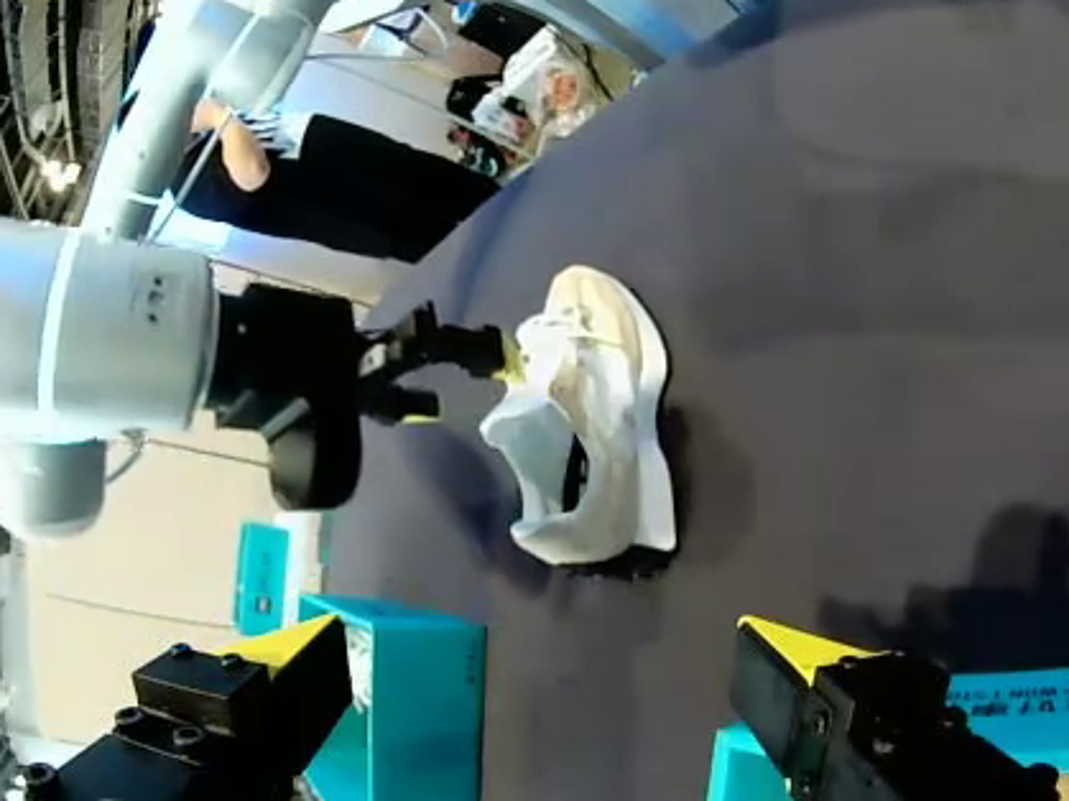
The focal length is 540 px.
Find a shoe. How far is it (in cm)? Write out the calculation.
Pixel: (582, 404)
Edges: (485, 420), (656, 411)
Size in pixels = √((656 − 485)² + (420 − 411)²) = 171 px
Actual size ≈ 13.8 cm
Depth = focal length × actual size / size in pixels = 540 × 13.8 / 171 = 43.6 cm
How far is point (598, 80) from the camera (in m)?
1.96
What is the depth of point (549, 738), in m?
0.47
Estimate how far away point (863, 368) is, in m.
0.31
